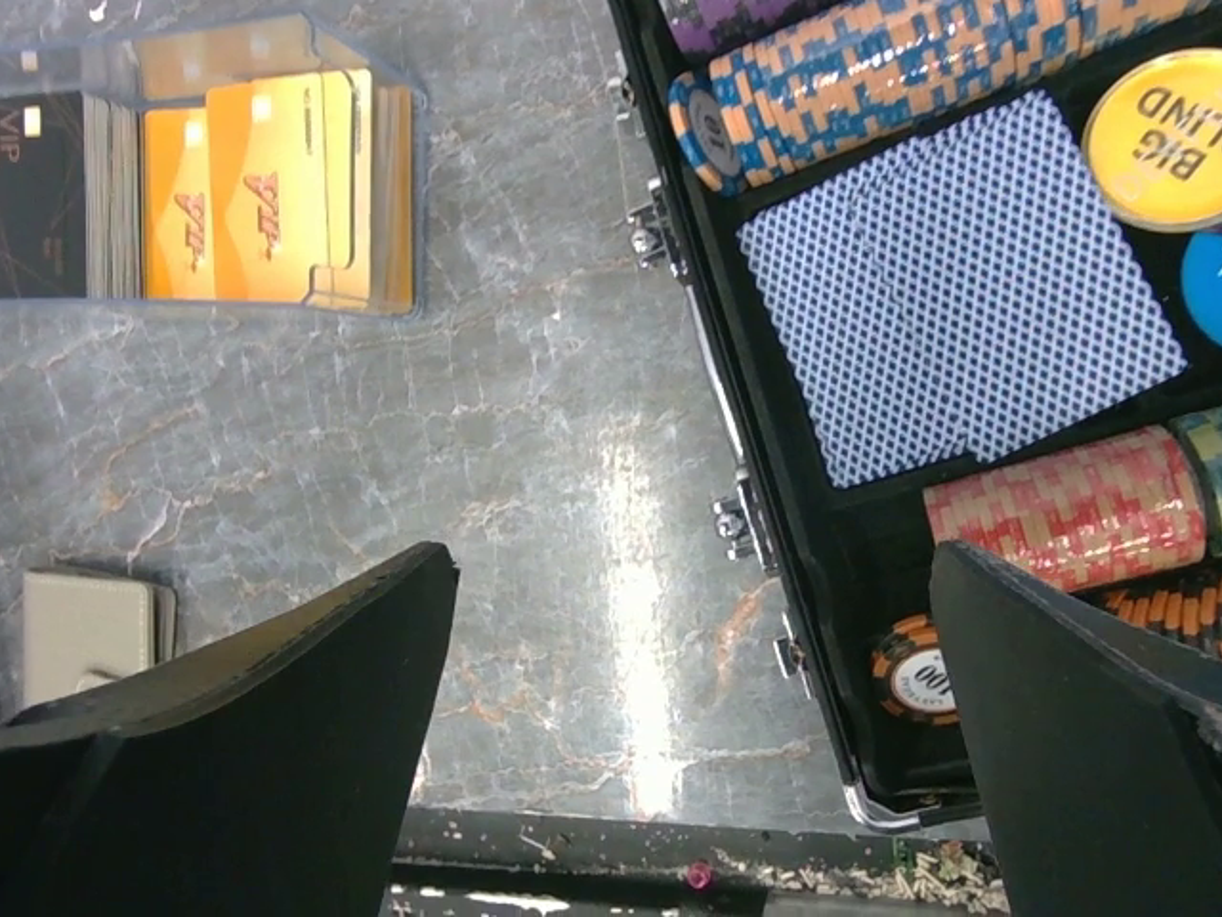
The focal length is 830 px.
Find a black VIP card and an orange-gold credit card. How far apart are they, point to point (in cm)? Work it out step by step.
Black VIP card: pixel (37, 123), depth: about 33.5 cm
Orange-gold credit card: pixel (176, 277), depth: about 35.0 cm
Gap across the image: about 7.7 cm
Depth gap = 35.0 - 33.5 = 1.5 cm
Straight-line distance = sqrt(gap across the image^2 + depth gap^2) = sqrt(7.7^2 + 1.5^2) = 7.8 cm
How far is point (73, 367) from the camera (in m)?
0.38
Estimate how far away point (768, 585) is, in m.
0.29
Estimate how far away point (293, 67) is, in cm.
33.2
